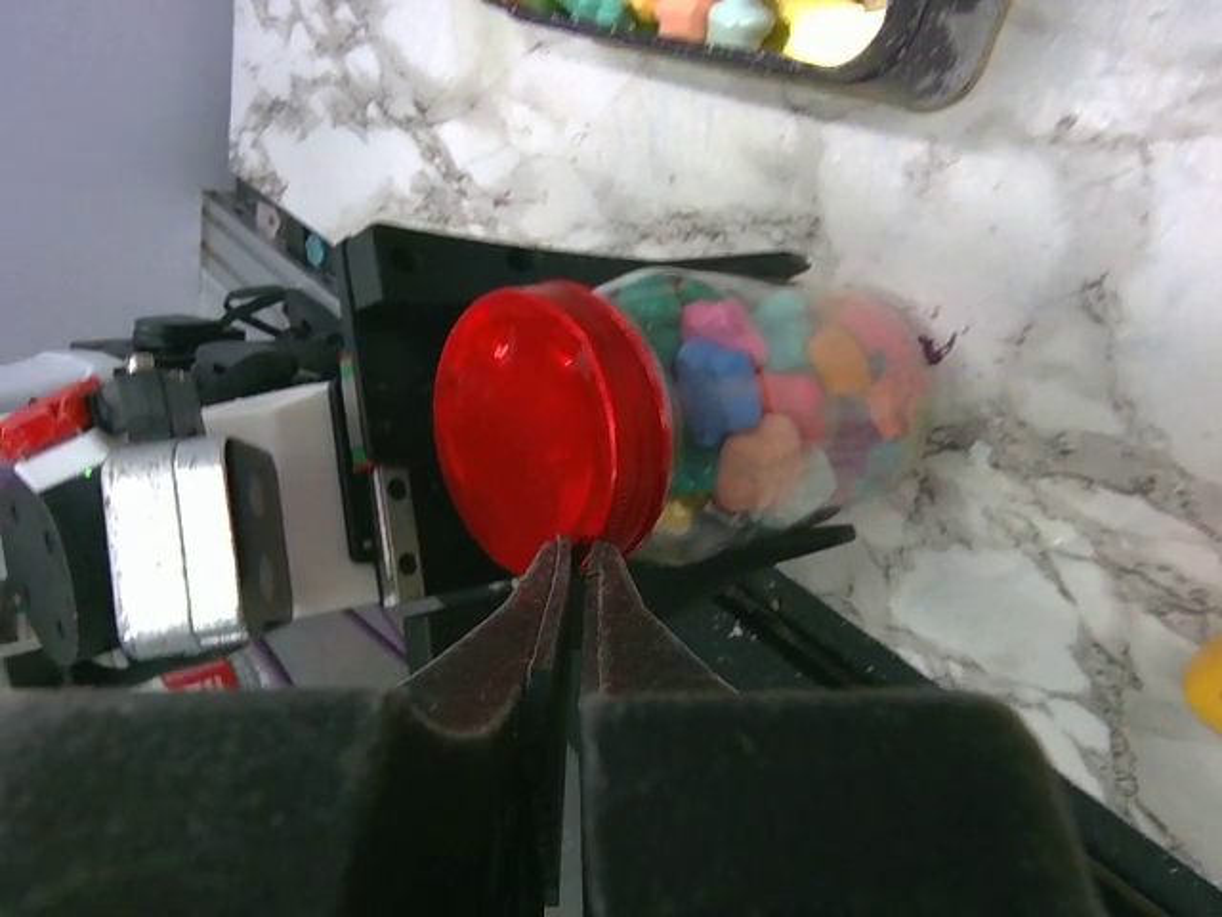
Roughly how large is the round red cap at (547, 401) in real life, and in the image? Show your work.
Real span ≈ 5.2 cm
Edges: (527, 288), (572, 540)
Apparent span = √((572 − 527)² + (540 − 288)²) = 256 px
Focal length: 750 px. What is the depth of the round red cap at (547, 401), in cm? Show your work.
Depth = focal length × real span / apparent span = 750 × 5.2 / 256 = 15.2 cm
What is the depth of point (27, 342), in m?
0.61
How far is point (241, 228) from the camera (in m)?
0.60
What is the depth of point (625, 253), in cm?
30.7
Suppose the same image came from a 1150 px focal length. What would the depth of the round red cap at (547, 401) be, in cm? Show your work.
Depth = focal length × real span / apparent span = 1150 × 5.2 / 256 = 23.4 cm
